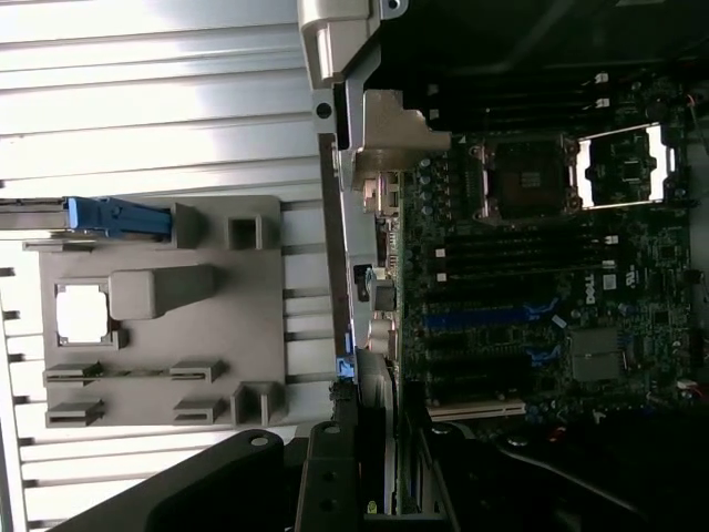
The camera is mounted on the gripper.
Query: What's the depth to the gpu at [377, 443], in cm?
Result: approx. 13.3 centimetres
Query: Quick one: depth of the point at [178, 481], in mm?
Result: approx. 82 millimetres
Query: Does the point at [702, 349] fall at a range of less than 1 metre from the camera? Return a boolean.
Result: true
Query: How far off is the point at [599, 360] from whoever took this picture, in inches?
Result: approx. 15.0 inches
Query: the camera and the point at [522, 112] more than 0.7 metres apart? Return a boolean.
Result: false
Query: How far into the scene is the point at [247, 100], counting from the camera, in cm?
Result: approx. 39.0 centimetres
